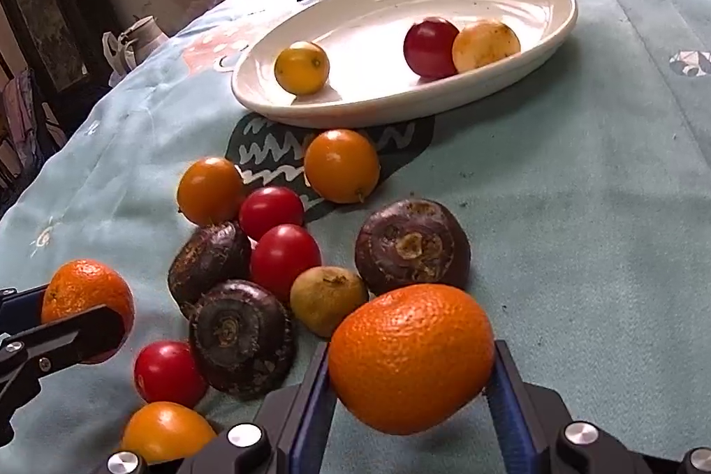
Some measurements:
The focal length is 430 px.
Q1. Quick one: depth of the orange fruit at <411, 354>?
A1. 9.5 centimetres

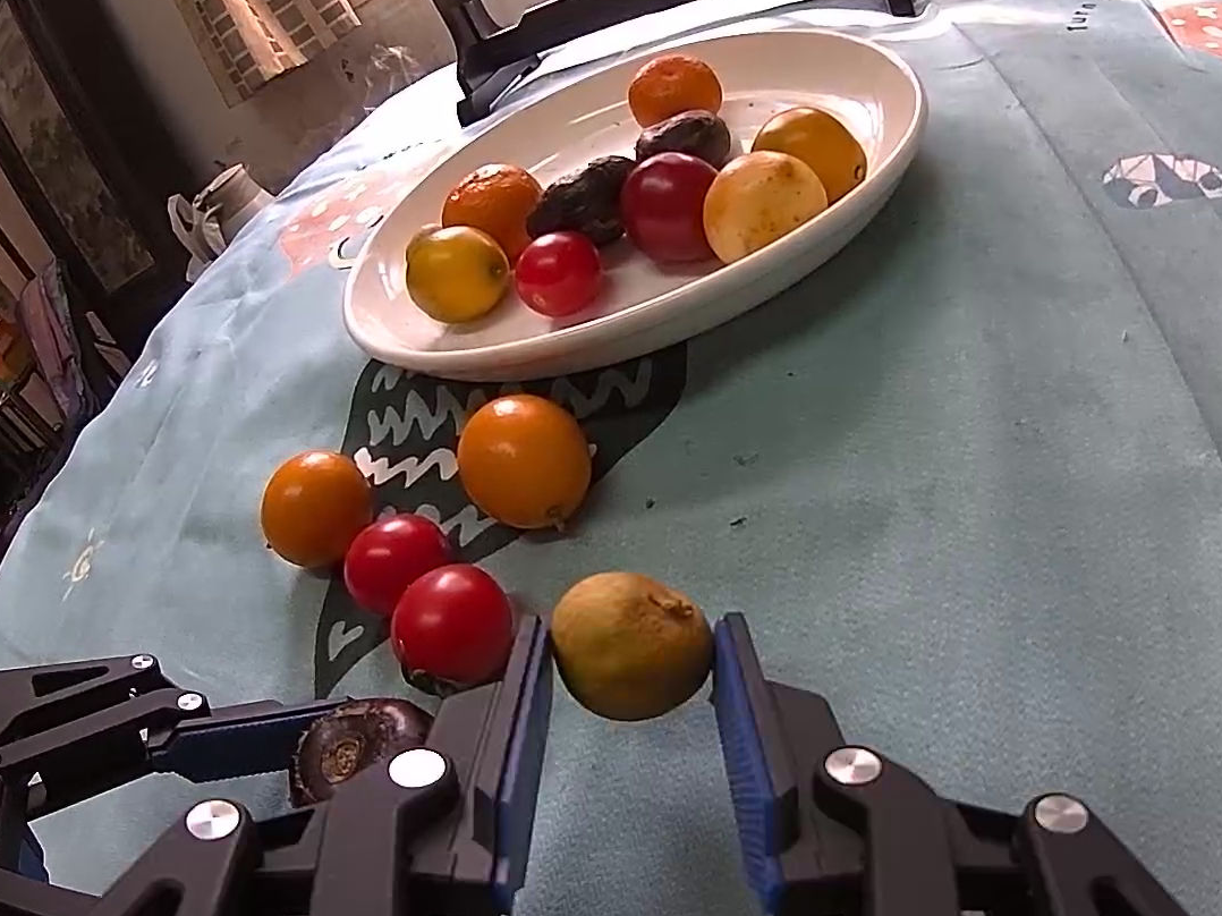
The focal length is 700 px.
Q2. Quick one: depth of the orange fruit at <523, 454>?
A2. 17.6 centimetres

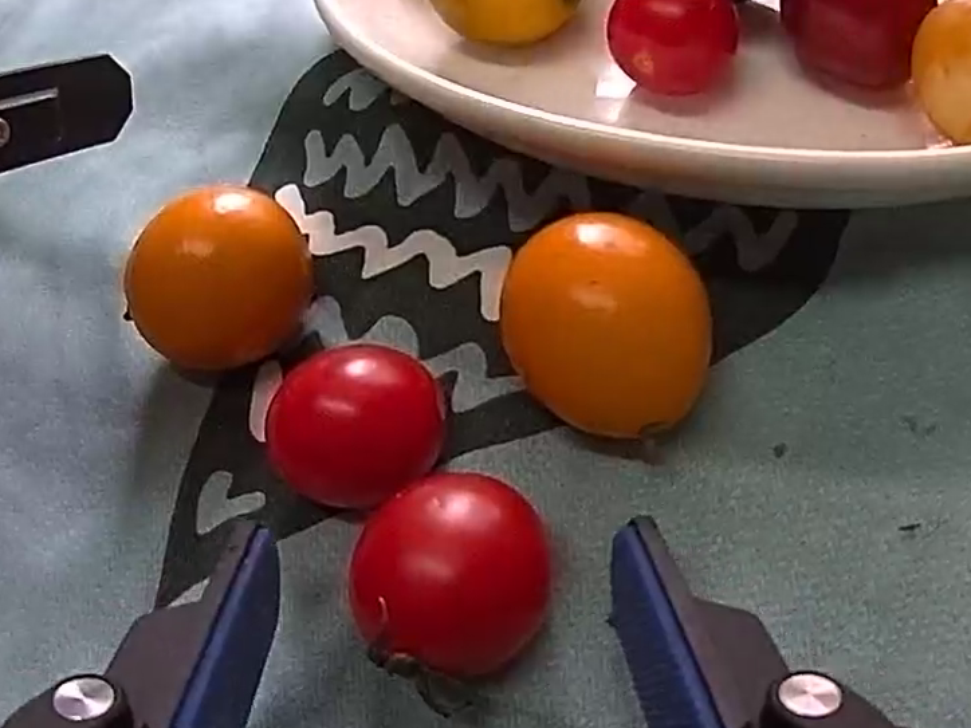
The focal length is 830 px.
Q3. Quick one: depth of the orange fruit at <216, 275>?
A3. 15.2 centimetres

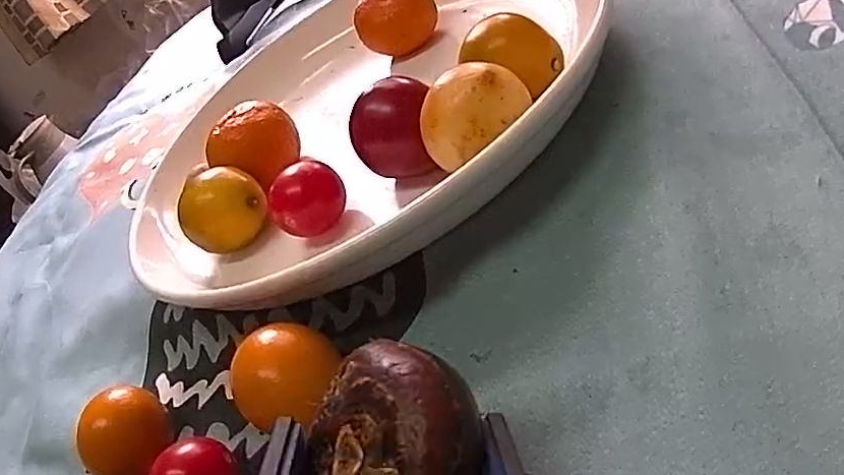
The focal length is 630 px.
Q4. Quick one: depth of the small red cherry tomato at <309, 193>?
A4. 23.2 centimetres

